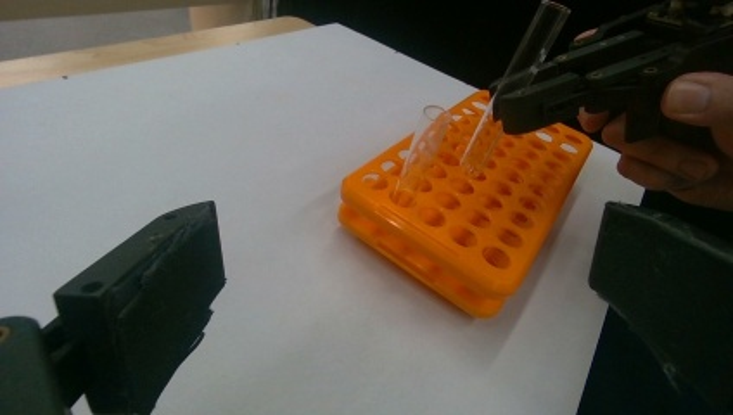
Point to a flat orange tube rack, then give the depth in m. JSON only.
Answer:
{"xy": [471, 203], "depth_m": 0.253}

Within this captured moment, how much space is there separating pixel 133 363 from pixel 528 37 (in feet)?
0.693

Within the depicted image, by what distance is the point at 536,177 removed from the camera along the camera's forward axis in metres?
0.294

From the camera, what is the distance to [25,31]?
5.454 feet

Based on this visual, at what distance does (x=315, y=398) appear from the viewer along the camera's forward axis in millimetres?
192

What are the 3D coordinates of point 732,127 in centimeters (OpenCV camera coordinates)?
(17.5, -3.8, 17.8)

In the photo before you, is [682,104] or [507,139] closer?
[682,104]

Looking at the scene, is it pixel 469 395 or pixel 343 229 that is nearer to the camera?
pixel 469 395

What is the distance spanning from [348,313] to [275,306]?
1.74 inches

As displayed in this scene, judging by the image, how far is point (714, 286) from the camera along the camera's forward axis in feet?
0.210

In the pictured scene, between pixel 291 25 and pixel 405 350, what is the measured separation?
23.05 inches

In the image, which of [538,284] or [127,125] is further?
[127,125]

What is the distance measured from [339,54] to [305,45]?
50mm

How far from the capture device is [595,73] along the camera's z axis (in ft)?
0.623

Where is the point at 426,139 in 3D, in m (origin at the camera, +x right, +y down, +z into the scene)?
(0.032, -0.036, 0.199)

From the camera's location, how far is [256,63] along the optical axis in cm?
45.8

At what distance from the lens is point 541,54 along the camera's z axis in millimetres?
192

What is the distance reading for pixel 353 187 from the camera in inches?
9.58
